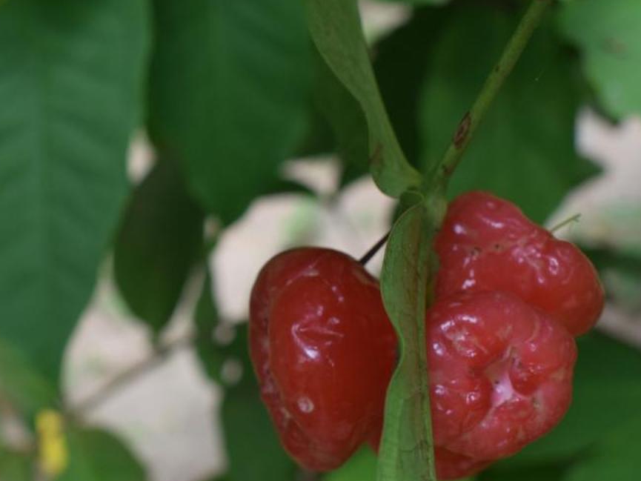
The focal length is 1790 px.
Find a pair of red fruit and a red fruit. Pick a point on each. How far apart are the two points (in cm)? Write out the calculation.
Pair of red fruit: at (465, 325), depth ≈ 29.4 cm
Red fruit: at (321, 352), depth ≈ 30.3 cm
Difference in the image plane ≈ 2.3 cm
Depth difference = 30.3 − 29.4 = 0.9 cm
Distance = √(difference in the image plane² + depth difference²) = √(2.3² + 0.9²) = 2.5 cm
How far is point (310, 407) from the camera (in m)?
0.304
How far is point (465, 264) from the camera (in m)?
0.306
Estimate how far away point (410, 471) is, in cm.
25.2
